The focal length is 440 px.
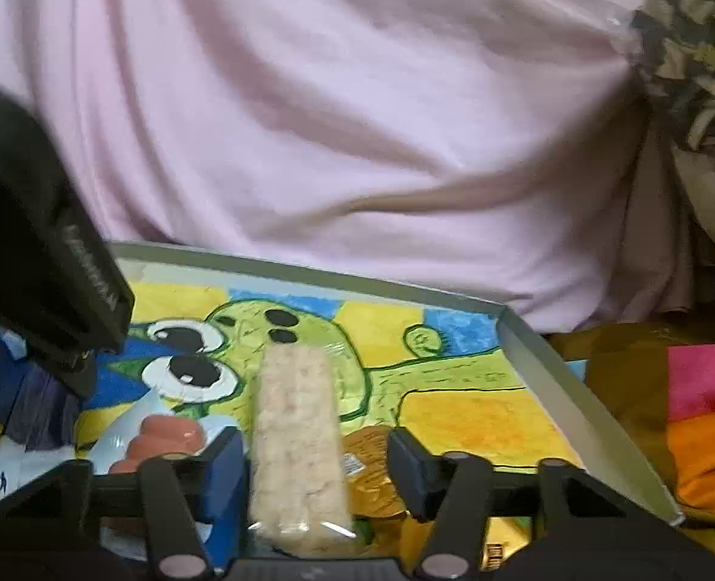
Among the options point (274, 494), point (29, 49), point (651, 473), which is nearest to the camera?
point (274, 494)

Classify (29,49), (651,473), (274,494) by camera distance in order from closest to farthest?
(274,494) < (651,473) < (29,49)

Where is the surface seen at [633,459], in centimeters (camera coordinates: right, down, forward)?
(15.4, 8.8, 19.9)

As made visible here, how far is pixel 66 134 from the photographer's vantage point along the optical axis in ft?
0.931

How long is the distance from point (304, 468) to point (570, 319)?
0.307m

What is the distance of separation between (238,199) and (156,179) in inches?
2.67

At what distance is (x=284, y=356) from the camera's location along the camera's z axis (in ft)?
0.733

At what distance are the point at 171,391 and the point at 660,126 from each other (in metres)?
0.467

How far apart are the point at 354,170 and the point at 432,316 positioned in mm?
131

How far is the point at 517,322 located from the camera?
34.8 centimetres

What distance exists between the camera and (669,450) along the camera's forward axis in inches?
8.05

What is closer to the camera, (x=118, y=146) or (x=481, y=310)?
(x=118, y=146)

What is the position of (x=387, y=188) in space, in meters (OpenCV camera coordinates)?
(0.025, -0.080, 0.346)

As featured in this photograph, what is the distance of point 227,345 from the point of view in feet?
0.892

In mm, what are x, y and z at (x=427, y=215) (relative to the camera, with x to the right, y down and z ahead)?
(58, -62, 364)

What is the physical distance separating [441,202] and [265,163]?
14.4cm

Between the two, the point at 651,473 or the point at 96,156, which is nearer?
the point at 651,473

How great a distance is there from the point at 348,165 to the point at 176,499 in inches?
12.10

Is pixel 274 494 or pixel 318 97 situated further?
pixel 318 97

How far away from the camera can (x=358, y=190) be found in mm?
343

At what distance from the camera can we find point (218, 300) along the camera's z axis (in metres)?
0.315

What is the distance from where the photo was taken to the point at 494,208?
381 mm

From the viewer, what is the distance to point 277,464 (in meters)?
0.152
